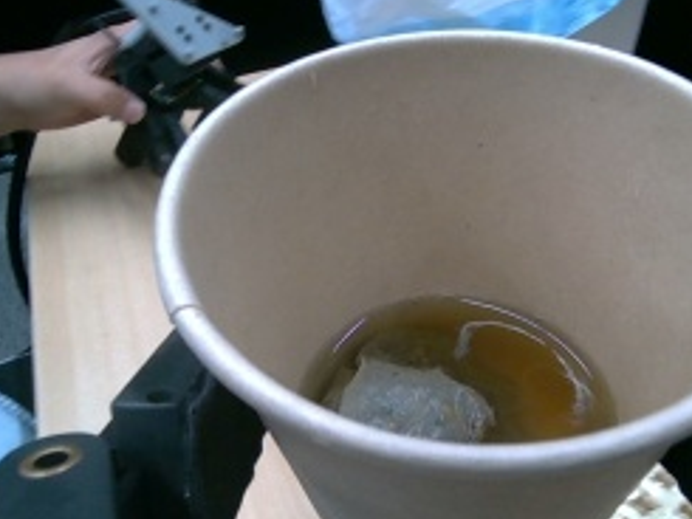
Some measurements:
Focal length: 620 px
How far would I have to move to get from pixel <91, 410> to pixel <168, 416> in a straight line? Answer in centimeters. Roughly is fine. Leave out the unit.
31
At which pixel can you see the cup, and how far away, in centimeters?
<478, 227>, 13 centimetres
